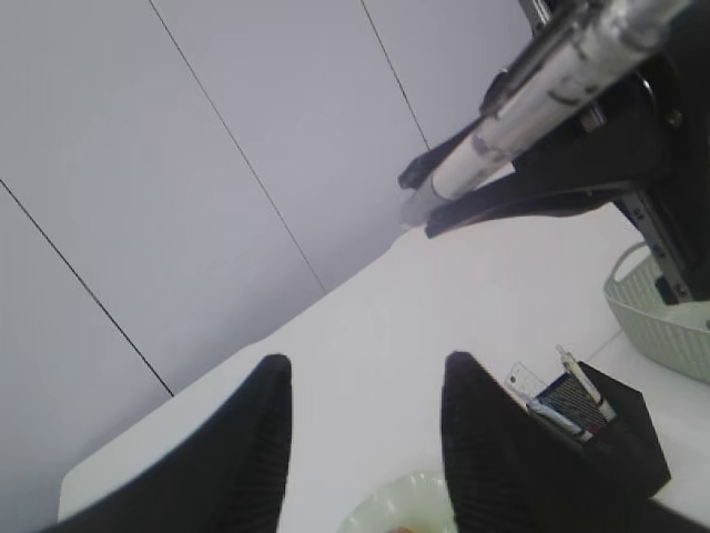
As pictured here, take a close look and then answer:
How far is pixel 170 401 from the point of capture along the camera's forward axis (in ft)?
3.591

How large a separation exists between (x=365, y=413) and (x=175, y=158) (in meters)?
0.625

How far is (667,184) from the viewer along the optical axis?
19.6cm

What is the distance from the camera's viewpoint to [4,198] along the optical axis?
38.53 inches

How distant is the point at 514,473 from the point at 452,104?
1.295 metres

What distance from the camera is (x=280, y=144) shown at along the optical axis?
3.796 feet

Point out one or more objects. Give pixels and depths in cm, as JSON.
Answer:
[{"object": "pen", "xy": [521, 106], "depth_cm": 12.7}]

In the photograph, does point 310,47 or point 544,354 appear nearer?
point 544,354

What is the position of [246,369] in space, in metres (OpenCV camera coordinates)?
(-0.211, 0.233, 1.057)

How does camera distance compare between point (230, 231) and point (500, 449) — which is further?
point (230, 231)

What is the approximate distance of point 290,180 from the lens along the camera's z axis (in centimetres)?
118.9

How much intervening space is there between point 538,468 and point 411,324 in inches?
33.71

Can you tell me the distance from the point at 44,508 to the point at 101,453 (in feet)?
0.739

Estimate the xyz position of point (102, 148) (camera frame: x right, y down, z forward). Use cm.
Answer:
(-47.0, -18.6, 101.9)

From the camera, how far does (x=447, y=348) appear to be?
82.4cm

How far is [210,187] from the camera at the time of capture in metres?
1.117

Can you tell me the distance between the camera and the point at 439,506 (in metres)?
0.559

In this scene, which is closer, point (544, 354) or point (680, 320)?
point (680, 320)
